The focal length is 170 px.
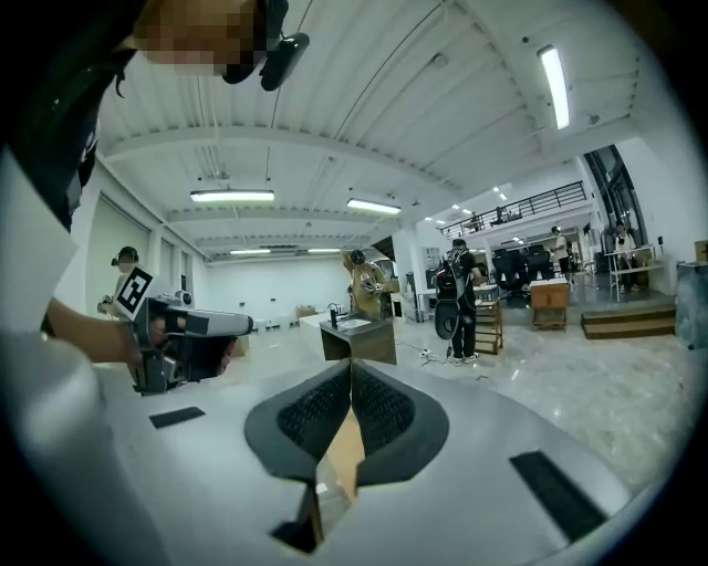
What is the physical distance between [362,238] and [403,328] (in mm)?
3331

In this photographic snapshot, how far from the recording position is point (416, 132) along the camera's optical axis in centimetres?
158.1

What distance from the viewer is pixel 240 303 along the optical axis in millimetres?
4922

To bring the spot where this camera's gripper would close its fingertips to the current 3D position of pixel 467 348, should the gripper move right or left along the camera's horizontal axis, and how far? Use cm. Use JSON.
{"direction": "right", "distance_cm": 137.1}

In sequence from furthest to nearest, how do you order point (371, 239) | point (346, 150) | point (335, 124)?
point (371, 239) > point (346, 150) > point (335, 124)

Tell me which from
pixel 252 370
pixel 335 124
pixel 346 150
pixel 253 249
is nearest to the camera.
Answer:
pixel 335 124

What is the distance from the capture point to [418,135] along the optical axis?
1.64m

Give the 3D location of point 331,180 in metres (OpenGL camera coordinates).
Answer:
(-0.376, 1.596, -2.458)

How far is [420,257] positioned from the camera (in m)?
4.26

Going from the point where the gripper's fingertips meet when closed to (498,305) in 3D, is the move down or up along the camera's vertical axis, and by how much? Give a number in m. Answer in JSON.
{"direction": "down", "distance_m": 0.288}

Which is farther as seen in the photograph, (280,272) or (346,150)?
(280,272)

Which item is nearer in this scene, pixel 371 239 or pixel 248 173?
pixel 248 173

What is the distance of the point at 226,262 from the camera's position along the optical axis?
15.387 feet

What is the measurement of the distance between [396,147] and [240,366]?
4198 mm

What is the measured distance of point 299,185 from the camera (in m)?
2.42

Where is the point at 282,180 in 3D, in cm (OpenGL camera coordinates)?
(-110.2, 150.8, -222.0)

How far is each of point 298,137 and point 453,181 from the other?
9.422ft

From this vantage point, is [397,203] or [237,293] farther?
[237,293]

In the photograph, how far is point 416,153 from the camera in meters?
1.97

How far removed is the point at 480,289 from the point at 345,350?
259.2cm

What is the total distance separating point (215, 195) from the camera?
1637 mm

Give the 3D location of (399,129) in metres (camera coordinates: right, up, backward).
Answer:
(0.543, 1.784, -1.555)

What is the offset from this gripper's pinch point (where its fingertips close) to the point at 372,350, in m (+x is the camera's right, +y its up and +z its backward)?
(0.163, -0.582, -1.278)

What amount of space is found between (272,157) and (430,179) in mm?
2508

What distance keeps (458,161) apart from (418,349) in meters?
3.14

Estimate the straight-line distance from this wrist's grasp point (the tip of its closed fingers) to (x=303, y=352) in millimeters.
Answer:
3393

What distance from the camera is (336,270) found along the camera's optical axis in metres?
6.27
